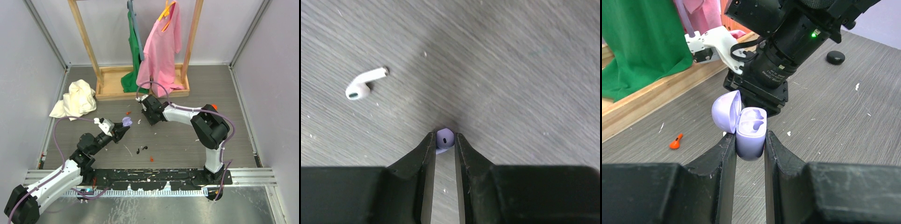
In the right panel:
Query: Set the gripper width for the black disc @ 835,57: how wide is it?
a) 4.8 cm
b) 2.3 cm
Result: a)
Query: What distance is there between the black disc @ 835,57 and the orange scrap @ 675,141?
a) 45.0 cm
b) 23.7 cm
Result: a)
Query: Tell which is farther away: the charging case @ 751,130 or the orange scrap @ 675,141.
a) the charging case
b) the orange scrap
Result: b)
